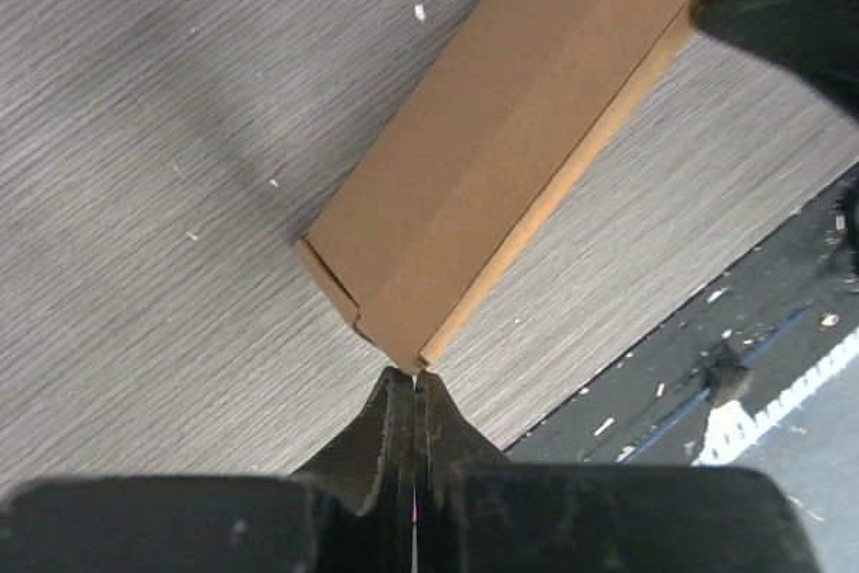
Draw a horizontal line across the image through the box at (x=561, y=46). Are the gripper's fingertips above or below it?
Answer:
below
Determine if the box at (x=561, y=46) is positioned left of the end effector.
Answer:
no
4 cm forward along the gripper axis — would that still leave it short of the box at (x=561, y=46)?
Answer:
yes
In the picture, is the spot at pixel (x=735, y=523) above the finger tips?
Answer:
no
